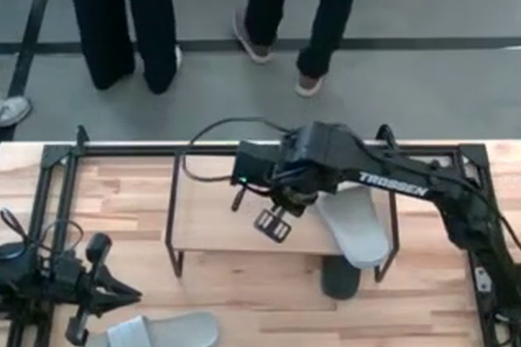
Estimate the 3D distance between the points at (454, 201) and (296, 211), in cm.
25.8
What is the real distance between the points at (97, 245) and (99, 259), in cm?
2.9
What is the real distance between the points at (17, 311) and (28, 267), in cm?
16.9
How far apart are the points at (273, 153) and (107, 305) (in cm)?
38.7
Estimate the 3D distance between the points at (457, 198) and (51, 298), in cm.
64.1
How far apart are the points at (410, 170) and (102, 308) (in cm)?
54.0
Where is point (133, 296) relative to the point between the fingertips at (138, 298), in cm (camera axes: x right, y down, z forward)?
-0.9, -0.2, 0.4
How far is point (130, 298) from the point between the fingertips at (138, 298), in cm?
1.5
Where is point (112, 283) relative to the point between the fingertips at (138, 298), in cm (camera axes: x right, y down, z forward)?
-4.3, -2.5, -0.5
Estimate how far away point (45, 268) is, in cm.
86.8
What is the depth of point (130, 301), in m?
0.871
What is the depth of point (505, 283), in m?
0.882
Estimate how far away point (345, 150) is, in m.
0.684
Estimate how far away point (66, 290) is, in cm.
82.3
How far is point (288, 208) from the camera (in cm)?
85.0
